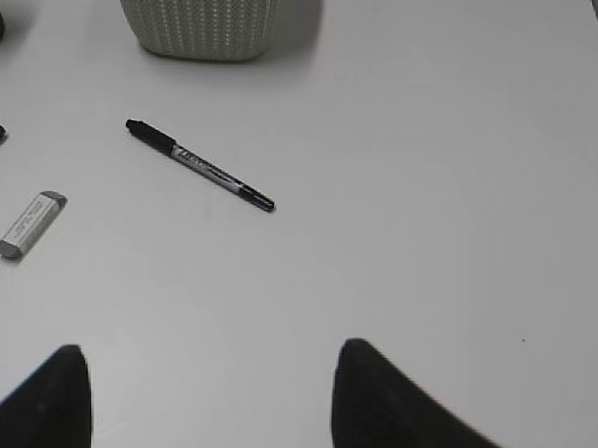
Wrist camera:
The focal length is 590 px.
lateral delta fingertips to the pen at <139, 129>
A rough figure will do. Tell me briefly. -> Looks like 0.05 m to the left.
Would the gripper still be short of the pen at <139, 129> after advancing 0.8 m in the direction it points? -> No
